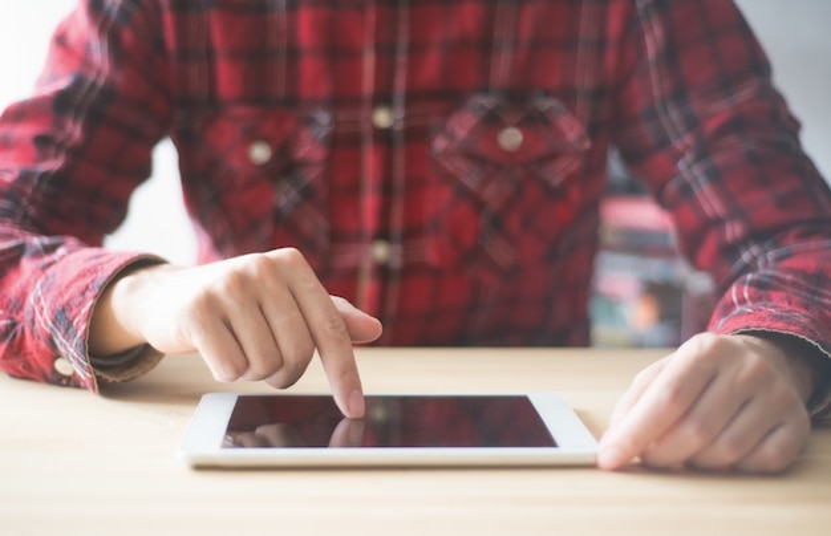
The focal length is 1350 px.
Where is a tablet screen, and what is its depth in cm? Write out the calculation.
Pixel: (388, 422)
Opposite edges: (228, 422), (544, 425)
Size in the image = √((544 - 228)² + (425 - 422)²) = 316 px
Real size ≈ 15.4 cm
Distance = focal length · real size / size in the image = 1350 · 15.4 / 316 = 65.8 cm
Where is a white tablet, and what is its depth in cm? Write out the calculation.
Pixel: (386, 433)
Opposite edges: (187, 433), (590, 433)
Size in the image = 590 - 187 = 403 px
Real size ≈ 19.3 cm
Distance = focal length · real size / size in the image = 1350 · 19.3 / 403 = 64.7 cm
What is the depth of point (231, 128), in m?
0.98
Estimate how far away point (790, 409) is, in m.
0.65
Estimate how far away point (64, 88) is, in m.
0.92
